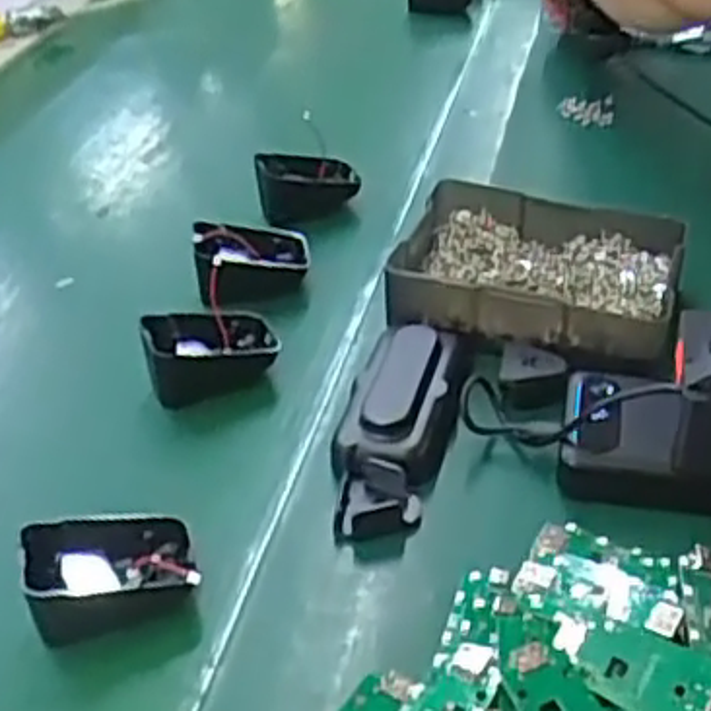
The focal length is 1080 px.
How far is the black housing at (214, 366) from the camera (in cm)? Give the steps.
Endpoints: (142, 349), (281, 349)
Actual span ≈ 7.5 cm
Apparent span = 281 - 142 = 139 px
Depth = focal length × actual span / apparent span = 1080 × 7.5 / 139 = 58.3 cm
